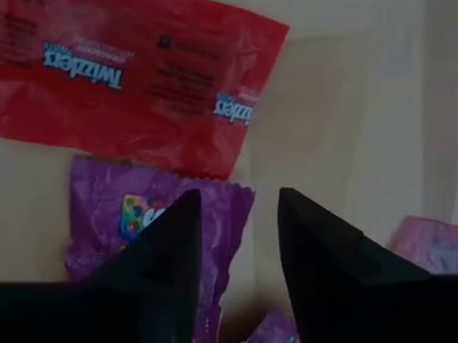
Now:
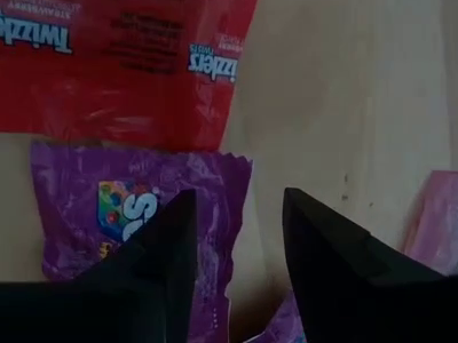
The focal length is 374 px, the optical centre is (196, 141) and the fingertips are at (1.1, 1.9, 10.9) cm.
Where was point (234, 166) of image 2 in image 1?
[240, 194]
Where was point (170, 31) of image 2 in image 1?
[203, 81]
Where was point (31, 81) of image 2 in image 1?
[84, 108]
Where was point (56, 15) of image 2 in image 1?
[114, 59]
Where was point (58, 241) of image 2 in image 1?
[83, 242]
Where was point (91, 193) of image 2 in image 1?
[116, 204]
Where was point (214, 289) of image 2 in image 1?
[211, 297]
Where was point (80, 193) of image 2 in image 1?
[107, 203]
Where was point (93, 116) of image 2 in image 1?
[130, 141]
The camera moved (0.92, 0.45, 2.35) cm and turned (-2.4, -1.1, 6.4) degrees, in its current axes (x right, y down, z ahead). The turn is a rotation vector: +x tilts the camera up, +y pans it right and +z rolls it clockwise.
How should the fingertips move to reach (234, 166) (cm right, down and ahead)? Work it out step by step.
Match in image 1: (240, 194)
Lens distortion: small
Without the rotation = (240, 194) rotated by (2.4, 1.1, -6.4) degrees = (252, 173)
Parallax in x = 252 − 234 = 18 px
Pixels from centre = 252 − 196 = 56 px
Depth = (focal length × move right − pixels from centre × move ahead) ÷ parallax = (374 × 0.92 − 56 × 2.35) ÷ 18 = (344.08 − 131.6) ÷ 18 = 212.48 ÷ 18 = 11.8 cm
Right of the camera = (x − centre x) × depth ÷ focal length = (234 − 196) × 11.8 ÷ 374 = 1.2 cm
Down from the camera = (y − centre y) × depth ÷ focal length = (166 − 141) × 11.8 ÷ 374 = 0.8 cm
From the fingertips = (right, down, depth) − fingertips = (1.2, 0.8, 11.8) − (1.1, 1.9, 10.9) = (0.1, -1.1, 0.9) cm
If I closed now, would that point be between the fingertips? maybe
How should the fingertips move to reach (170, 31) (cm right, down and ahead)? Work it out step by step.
Match in image 1: (203, 81)
Lens distortion: small
Without the rotation = (203, 81) rotated by (2.4, 1.1, -6.4) degrees = (203, 64)
Parallax in x = 203 − 170 = 33 px
Pixels from centre = 203 − 196 = 7 px
Depth = (focal length × move right − pixels from centre × move ahead) ÷ parallax = (374 × 0.92 − 7 × 2.35) ÷ 33 = (344.08 − 16.45) ÷ 33 = 327.63 ÷ 33 = 9.9 cm
Right of the camera = (x − centre x) × depth ÷ focal length = (170 − 196) × 9.9 ÷ 374 = -0.7 cm
Down from the camera = (y − centre y) × depth ÷ focal length = (31 − 141) × 9.9 ÷ 374 = -2.9 cm
From the fingertips = (right, down, depth) − fingertips = (-0.7, -2.9, 9.9) − (1.1, 1.9, 10.9) = (-1.8, -4.8, -1.0) cm
If I closed now, would that point be between the fingertips? no
